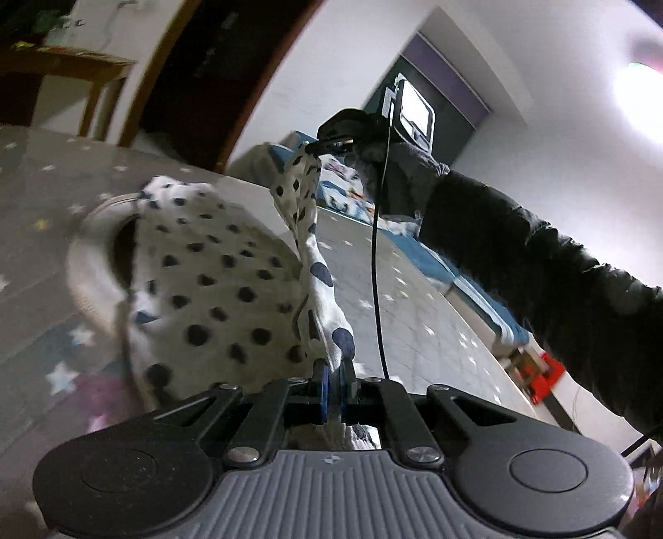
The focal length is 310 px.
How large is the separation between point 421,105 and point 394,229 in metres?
2.484

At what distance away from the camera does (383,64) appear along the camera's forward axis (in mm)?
1961

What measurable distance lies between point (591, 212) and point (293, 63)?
10.330 ft

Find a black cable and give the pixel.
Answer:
[374,270]

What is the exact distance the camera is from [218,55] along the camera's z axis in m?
1.721

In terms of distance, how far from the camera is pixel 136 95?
142.2 centimetres

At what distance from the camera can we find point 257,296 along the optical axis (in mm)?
317

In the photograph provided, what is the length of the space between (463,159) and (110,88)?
13.529 ft

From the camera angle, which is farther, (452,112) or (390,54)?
(452,112)

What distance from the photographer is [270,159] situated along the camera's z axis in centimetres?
185.4

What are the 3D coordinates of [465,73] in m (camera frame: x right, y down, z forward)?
(1.587, -2.671, 2.735)

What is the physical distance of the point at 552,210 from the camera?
266.7 centimetres

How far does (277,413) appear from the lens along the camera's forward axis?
0.077 m

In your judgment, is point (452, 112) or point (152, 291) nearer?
point (152, 291)

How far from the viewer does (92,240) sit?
24.3cm

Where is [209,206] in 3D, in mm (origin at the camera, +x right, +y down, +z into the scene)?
(-184, -131, 415)

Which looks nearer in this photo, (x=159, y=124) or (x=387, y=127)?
(x=387, y=127)

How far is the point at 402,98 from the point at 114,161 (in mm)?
453
